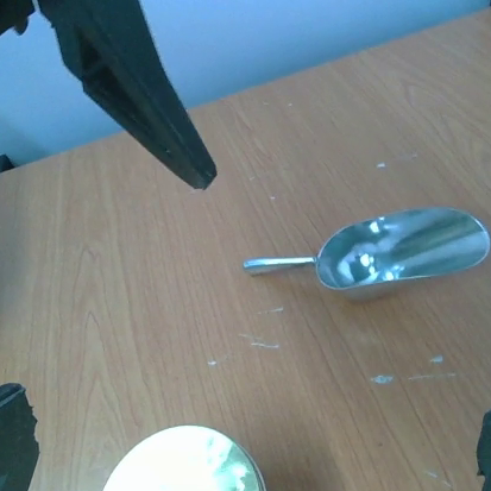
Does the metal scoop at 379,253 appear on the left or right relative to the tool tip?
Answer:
right
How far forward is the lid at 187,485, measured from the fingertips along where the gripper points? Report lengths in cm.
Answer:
around 8.1 cm
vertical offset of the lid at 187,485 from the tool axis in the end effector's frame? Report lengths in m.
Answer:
down: 0.125 m
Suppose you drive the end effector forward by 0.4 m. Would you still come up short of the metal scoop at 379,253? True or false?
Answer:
false
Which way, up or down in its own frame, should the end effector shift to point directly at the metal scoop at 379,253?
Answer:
down
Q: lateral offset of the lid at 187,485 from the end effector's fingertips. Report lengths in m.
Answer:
left: 0.035 m
